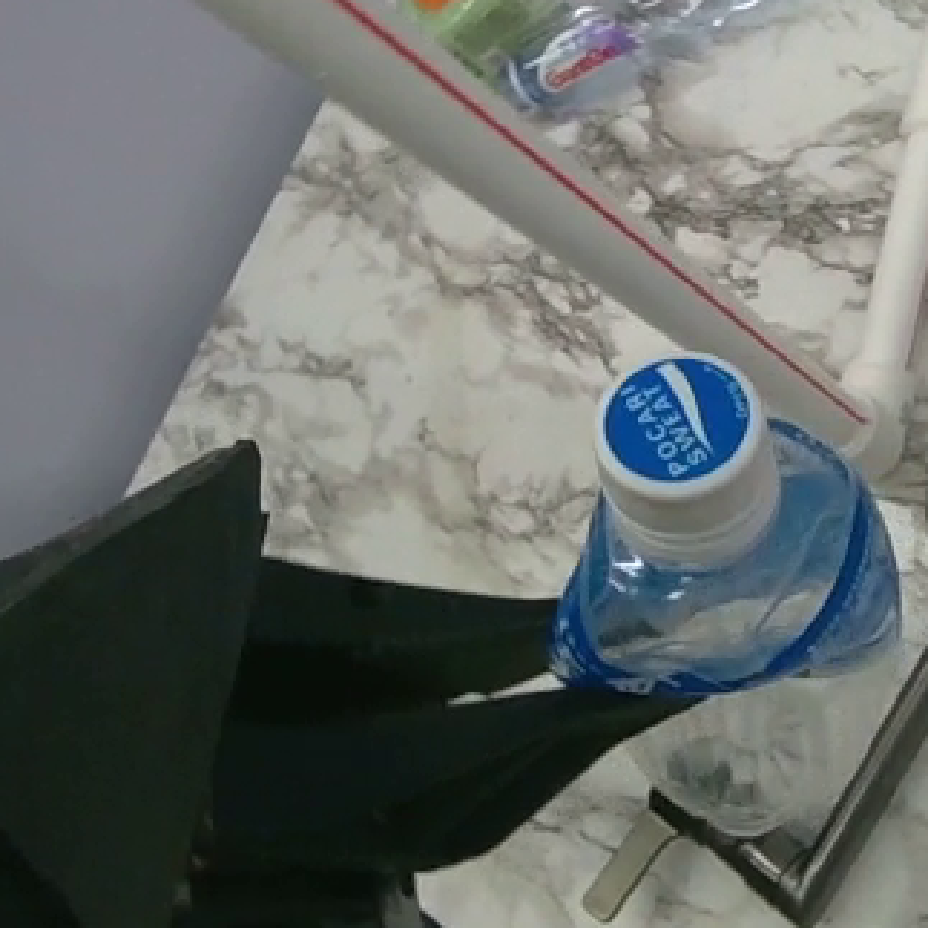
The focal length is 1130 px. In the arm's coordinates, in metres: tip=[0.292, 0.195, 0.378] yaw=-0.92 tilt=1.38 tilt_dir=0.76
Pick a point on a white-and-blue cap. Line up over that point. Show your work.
White-and-blue cap: pixel (685, 426)
Going straight down, the gripper lands at: (839, 601)
Error right in the picture ≈ -0.005 m
Error up in the picture ≈ 0.019 m
Picture right, in the arm's axes = (cos(yaw), sin(yaw)) = (cos(-0.92), sin(-0.92)) = (0.606, -0.796)
Picture up, in the arm's axes = (-sin(yaw), cos(yaw)) = (0.796, 0.606)
Move = error right × picture right + error up × picture up = -0.005 × (0.606, -0.796) + 0.019 × (0.796, 0.606) = (0.012, 0.015) m
Target = tip + move = (0.292, 0.195) + (0.012, 0.015) = (0.304, 0.210) m
Distance to move = √(0.012² + 0.015²) = 0.019 m
Already lined up (within 0.02 m)? 0.019 < 0.02, so yes
